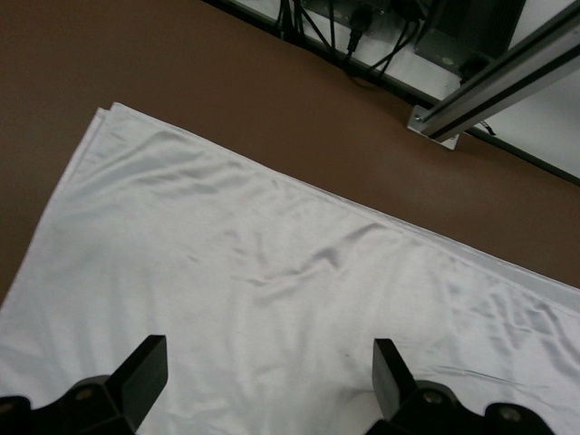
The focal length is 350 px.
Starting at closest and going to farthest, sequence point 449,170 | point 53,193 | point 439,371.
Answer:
point 53,193 → point 439,371 → point 449,170

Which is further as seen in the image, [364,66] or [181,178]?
[364,66]

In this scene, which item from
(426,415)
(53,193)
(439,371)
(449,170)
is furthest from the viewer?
(449,170)

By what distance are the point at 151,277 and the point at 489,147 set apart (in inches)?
21.06

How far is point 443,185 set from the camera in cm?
52.7

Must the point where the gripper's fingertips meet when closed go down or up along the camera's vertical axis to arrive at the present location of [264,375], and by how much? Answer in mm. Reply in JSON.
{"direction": "down", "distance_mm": 144}

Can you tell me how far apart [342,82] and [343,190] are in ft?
0.536

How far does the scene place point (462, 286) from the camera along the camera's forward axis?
515 mm

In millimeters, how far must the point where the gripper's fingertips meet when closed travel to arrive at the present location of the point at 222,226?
329

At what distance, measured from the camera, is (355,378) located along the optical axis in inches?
18.98

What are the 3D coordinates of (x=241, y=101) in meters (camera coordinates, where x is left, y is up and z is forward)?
(0.073, 0.170, 0.498)

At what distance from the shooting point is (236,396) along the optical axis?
1.510 feet

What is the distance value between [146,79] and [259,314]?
360 millimetres

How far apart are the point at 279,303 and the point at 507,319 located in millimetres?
343

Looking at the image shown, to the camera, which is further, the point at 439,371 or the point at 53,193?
the point at 439,371

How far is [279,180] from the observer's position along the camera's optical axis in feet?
1.616

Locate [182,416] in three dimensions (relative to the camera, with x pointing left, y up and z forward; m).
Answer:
(0.142, -0.251, 0.449)

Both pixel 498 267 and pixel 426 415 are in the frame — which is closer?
pixel 426 415

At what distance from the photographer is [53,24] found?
0.475m

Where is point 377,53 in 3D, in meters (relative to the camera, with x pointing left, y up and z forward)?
(-0.129, 0.255, 0.532)

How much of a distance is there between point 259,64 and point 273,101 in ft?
0.190

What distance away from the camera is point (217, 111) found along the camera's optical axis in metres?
0.492

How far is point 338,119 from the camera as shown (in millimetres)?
515

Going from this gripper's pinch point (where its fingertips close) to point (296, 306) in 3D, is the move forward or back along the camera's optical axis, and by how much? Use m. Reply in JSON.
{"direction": "forward", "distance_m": 0.316}

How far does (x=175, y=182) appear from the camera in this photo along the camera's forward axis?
18.63 inches

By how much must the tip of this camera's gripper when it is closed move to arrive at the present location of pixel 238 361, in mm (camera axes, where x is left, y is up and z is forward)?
(61, -123, 300)

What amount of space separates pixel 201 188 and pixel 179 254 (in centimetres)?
9.3
